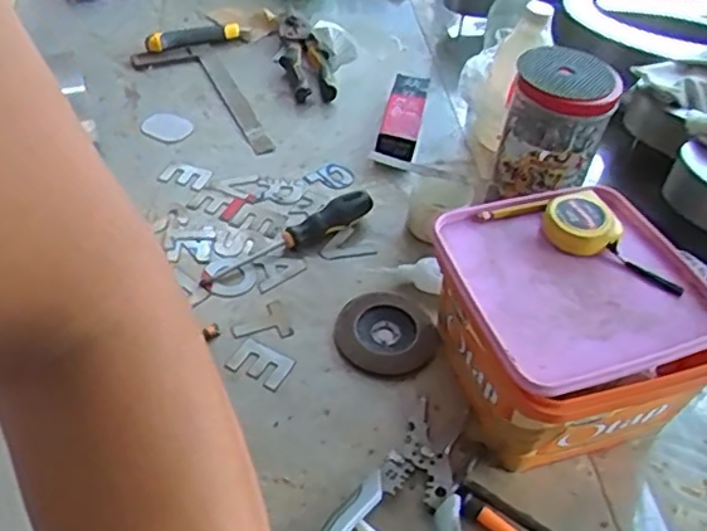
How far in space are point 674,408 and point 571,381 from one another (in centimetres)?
16.2

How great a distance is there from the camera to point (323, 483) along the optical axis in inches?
22.59

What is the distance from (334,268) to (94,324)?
51.8 cm

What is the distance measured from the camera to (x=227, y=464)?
0.25 metres

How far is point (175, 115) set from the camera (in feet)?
2.96

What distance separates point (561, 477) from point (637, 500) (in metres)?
0.06

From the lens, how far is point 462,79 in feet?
2.95

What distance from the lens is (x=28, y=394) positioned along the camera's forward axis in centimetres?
22.7

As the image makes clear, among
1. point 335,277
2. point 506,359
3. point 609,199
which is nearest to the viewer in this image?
point 506,359

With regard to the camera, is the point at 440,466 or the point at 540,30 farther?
the point at 540,30

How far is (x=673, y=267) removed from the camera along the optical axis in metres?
0.59

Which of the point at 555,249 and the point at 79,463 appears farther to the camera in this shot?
the point at 555,249

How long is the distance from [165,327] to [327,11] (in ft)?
3.49

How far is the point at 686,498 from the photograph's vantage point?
0.59m

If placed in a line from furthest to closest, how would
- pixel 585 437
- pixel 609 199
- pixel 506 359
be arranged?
1. pixel 609 199
2. pixel 585 437
3. pixel 506 359

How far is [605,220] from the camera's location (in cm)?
59.5

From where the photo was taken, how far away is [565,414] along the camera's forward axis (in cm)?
49.8

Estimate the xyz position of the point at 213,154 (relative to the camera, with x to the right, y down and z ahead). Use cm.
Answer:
(-17.1, -13.6, 86.0)

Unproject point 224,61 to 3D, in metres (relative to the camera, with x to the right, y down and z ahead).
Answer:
(-0.184, -0.292, 1.004)

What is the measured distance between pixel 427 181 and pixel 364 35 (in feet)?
1.35

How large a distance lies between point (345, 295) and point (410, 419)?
0.487ft

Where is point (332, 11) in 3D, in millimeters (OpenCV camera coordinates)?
(-35, -426, 1181)

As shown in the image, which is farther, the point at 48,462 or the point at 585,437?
the point at 585,437
